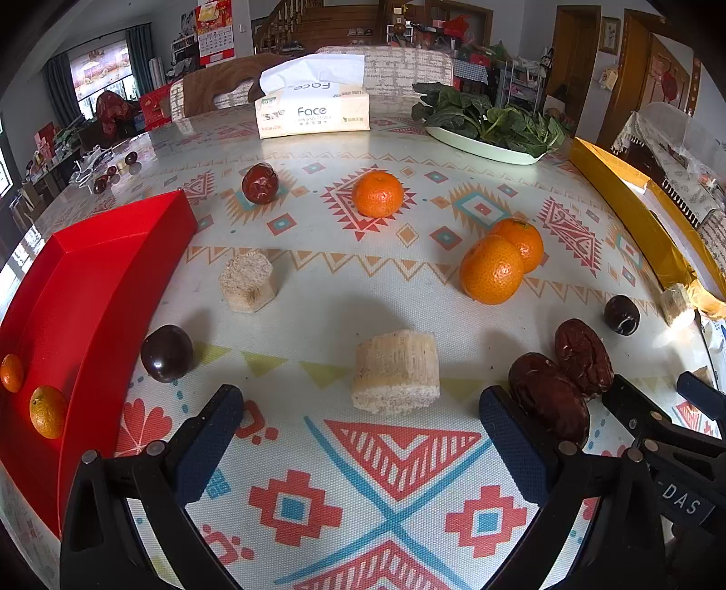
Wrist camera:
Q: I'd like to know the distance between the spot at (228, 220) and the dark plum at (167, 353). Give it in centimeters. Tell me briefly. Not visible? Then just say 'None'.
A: About 12.5 centimetres.
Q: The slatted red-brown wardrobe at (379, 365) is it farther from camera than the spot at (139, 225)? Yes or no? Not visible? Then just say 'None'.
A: None
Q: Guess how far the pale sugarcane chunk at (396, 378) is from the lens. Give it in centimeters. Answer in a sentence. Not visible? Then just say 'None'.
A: The camera is 9.0 centimetres from the pale sugarcane chunk at (396, 378).
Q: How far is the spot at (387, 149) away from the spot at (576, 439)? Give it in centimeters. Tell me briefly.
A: Just about 29.5 centimetres.
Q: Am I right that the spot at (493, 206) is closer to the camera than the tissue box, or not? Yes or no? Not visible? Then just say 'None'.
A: Yes
